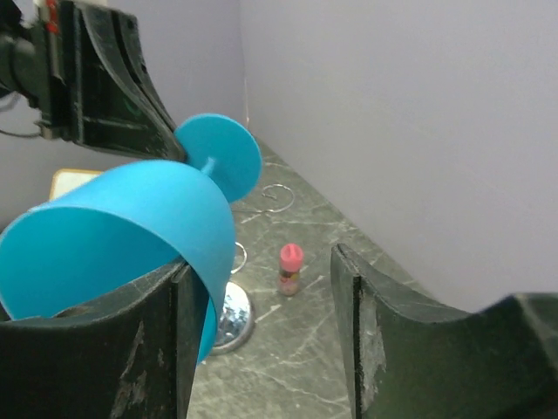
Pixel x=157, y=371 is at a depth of 0.08 m.
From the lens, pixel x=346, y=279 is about 0.12 m away.
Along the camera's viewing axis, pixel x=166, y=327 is 0.09 m out.
